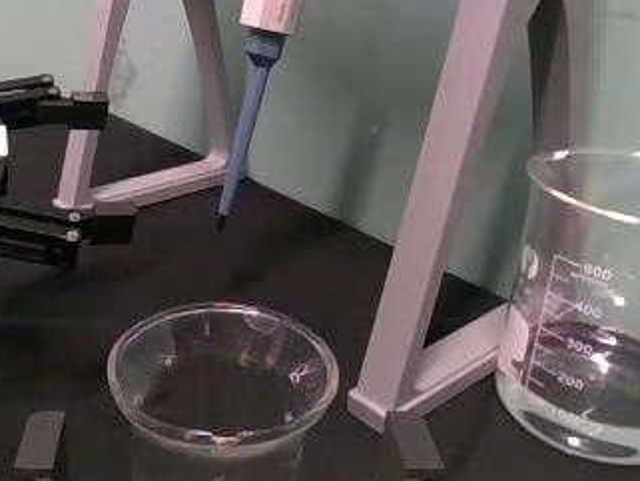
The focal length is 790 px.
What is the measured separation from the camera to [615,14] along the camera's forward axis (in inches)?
16.23

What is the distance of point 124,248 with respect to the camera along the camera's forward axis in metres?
0.515

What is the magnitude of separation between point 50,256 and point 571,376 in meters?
0.227

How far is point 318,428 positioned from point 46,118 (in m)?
0.193

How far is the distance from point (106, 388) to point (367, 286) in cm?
18.4

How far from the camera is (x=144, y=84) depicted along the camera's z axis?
0.732 meters

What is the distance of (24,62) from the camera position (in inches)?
35.70

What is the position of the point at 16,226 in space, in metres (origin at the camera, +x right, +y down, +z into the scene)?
(-0.119, -0.005, 0.295)

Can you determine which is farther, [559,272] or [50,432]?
[559,272]

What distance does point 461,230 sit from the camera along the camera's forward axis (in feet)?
1.681

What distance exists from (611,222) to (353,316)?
17.4cm

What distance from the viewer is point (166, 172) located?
609 mm

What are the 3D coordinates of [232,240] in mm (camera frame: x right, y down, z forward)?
(-61, 0, 539)

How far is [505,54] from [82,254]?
297 millimetres

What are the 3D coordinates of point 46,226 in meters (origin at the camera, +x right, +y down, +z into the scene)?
(-0.108, -0.005, 0.299)

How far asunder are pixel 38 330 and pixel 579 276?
0.269m

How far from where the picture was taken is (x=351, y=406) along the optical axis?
382 mm

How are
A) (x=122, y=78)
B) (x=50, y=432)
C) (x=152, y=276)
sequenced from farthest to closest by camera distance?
(x=122, y=78), (x=152, y=276), (x=50, y=432)

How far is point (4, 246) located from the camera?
0.998ft

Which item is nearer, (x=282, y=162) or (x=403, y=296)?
(x=403, y=296)

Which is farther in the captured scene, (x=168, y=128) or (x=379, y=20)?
(x=168, y=128)

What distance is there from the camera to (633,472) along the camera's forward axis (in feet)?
1.214

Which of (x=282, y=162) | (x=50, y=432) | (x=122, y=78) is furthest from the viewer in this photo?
(x=122, y=78)
